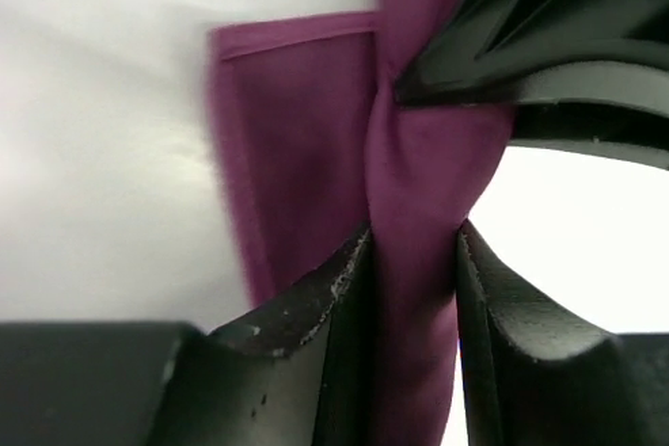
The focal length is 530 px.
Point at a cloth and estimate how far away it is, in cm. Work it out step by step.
Pixel: (322, 156)
Endpoints: (219, 143), (495, 166)
Size in the image = sqrt((495 - 219)^2 + (166 - 143)^2) = 277 px
Actual size: about 7.9 cm
Distance from the camera = focal length * actual size / size in the image = 530 * 7.9 / 277 = 15.1 cm
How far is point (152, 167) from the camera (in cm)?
14.2
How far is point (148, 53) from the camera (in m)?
0.145
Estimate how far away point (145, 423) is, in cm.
3.2
